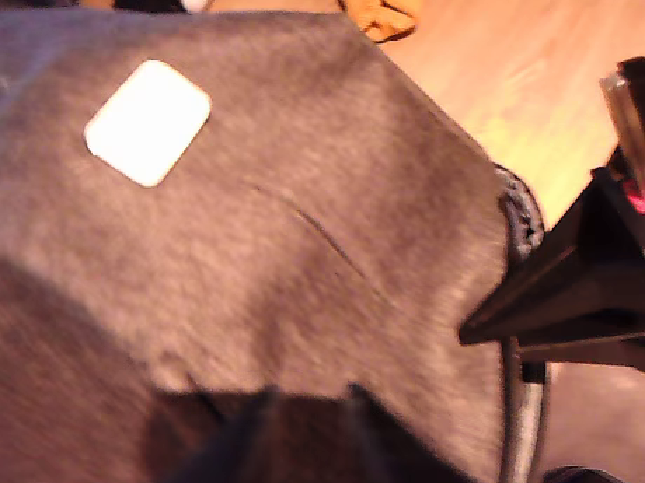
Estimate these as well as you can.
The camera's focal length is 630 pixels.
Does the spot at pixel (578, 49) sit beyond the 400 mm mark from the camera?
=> Yep.
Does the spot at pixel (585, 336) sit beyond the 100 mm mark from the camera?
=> Yep.
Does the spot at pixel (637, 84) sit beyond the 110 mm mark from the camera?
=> Yep.
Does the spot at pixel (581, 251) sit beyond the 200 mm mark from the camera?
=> Yep.
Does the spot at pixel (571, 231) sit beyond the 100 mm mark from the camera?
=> Yep.
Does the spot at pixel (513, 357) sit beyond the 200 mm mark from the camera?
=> Yep.
